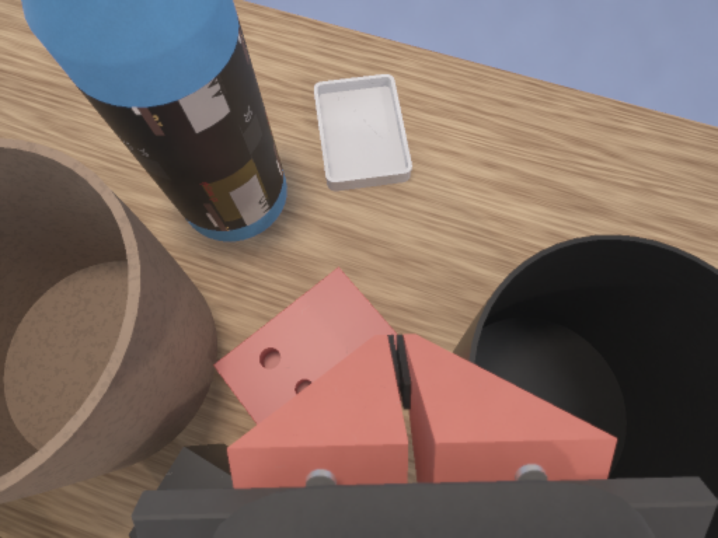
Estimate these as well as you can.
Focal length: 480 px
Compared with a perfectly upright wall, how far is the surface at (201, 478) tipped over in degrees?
approx. 90 deg
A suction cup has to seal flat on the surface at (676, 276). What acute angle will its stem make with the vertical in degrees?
approx. 88 deg
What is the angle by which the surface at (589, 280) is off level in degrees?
approx. 87 deg
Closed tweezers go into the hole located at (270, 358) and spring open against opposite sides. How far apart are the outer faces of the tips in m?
approx. 0.010 meters
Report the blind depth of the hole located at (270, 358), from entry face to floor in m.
approx. 0.012 meters
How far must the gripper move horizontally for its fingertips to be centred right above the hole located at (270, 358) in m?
approx. 0.053 meters
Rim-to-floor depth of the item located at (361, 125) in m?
approx. 0.008 meters
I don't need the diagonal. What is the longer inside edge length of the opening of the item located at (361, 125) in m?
approx. 0.065 meters
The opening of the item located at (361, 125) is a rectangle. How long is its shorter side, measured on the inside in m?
approx. 0.045 meters
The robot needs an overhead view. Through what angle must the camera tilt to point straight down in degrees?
approx. 19 deg
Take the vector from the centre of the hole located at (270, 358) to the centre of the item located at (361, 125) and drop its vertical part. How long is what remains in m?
approx. 0.143 meters
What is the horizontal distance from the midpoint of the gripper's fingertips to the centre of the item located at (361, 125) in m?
approx. 0.145 meters
